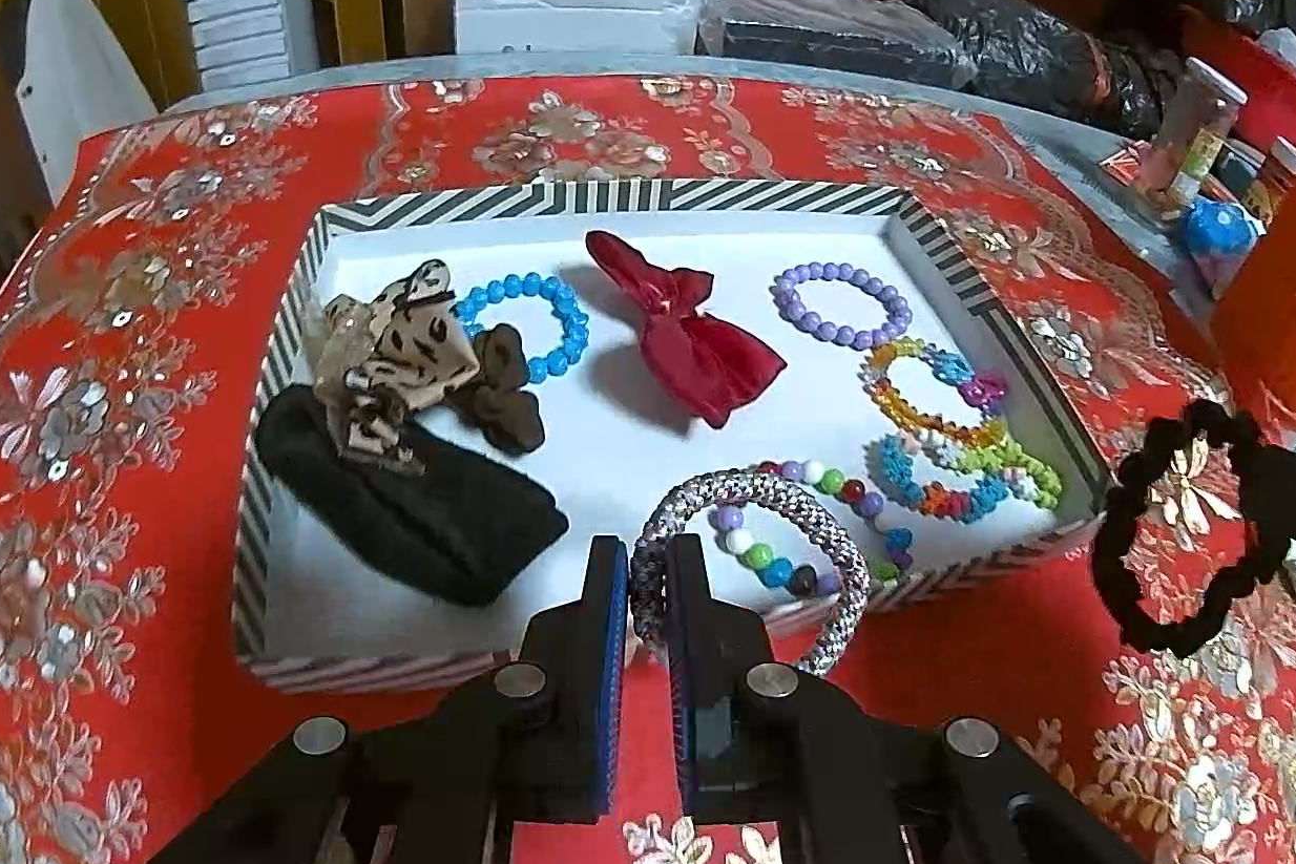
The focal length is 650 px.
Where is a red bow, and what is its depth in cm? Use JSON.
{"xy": [714, 367], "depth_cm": 25.6}
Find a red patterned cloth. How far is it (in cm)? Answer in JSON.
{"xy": [108, 471], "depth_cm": 21.2}
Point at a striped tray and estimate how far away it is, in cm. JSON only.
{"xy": [307, 594], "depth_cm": 19.4}
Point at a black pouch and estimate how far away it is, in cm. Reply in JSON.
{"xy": [452, 528], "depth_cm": 18.5}
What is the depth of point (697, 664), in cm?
8.4
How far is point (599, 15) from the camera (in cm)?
57.7
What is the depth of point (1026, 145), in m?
0.557
